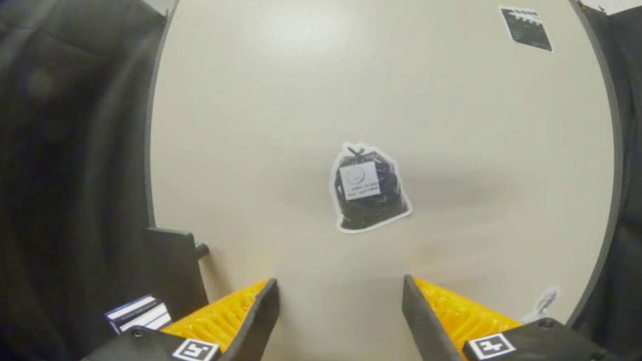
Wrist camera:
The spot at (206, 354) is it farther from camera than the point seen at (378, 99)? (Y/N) N.
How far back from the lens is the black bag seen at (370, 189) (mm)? That's 151 millimeters.
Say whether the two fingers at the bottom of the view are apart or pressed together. The two fingers are apart, with a wide gap between them.
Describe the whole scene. A pale, smooth surface fills most of the view, with a cutout-style picture of a tied black bag near the middle and a dark picture with a white border at the upper right. Two black gripper fingers with yellow-orange pads reach in from the bottom. Dark material surrounds the surface on the left and right.
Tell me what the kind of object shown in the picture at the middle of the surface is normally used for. Holding rubbish
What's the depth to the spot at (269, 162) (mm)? 159 millimeters from the camera.
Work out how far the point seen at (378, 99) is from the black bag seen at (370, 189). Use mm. They're about 61 millimeters apart.
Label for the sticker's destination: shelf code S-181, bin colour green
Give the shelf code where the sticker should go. S-181
